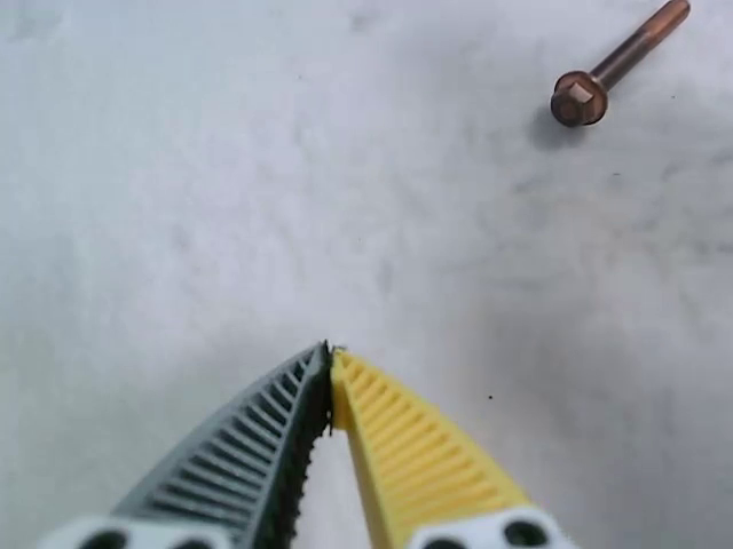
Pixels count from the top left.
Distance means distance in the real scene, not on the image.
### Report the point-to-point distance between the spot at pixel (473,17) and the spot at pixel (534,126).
57mm.

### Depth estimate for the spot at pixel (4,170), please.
202mm.

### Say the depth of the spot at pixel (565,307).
164mm.

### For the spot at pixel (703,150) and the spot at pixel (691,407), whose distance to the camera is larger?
The spot at pixel (703,150).

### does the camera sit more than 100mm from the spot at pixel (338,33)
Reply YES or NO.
YES.

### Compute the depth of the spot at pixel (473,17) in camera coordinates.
210mm.

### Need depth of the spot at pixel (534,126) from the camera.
189mm.

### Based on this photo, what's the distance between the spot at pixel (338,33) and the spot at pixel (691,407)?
184mm.

